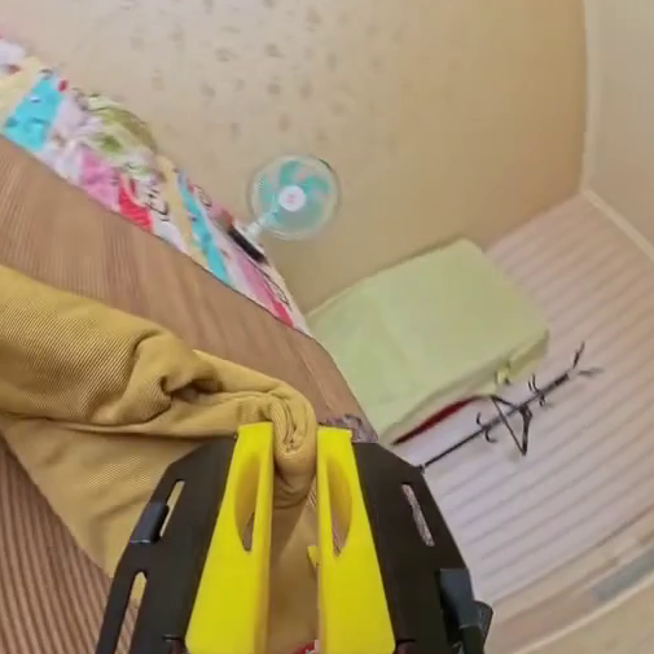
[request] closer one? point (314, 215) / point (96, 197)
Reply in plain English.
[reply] Comparing point (314, 215) with point (96, 197), the nearer to the camera is point (96, 197).
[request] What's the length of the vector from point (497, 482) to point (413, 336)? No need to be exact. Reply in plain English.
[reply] Point (413, 336) lies at a distance from point (497, 482) of about 1.2 m.
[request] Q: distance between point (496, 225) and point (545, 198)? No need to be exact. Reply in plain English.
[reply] The straight-line distance between point (496, 225) and point (545, 198) is 0.6 m.
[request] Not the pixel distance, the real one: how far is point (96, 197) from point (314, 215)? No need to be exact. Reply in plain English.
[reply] The vector from point (96, 197) to point (314, 215) has a length of 1.0 m.
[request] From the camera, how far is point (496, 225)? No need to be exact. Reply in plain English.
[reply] Along the camera's viewing axis, point (496, 225) is 2.8 m out.
